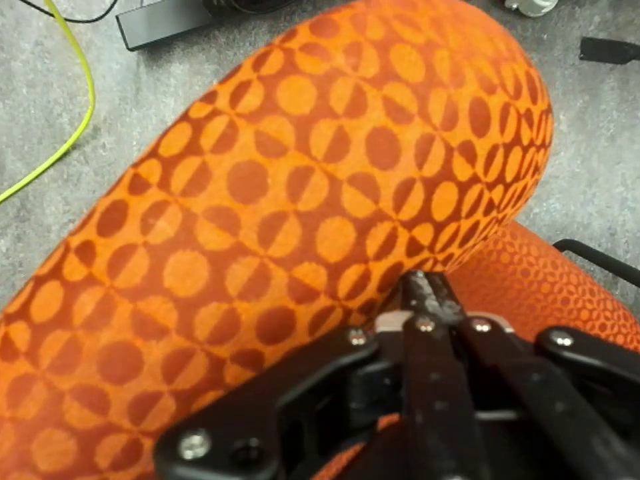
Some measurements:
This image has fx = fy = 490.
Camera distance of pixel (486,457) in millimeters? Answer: Around 75 mm.
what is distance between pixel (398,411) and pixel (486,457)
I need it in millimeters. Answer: They're about 51 mm apart.
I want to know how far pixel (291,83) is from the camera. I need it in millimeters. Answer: About 151 mm from the camera.
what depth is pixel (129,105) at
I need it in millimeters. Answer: Its depth is about 1038 mm.
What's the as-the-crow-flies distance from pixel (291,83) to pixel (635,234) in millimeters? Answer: Close to 1181 mm.
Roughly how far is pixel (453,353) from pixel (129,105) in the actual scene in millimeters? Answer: It comes to 1067 mm.
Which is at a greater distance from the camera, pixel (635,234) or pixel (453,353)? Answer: That would be pixel (635,234).
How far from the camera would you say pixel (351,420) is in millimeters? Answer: It's about 123 mm away.
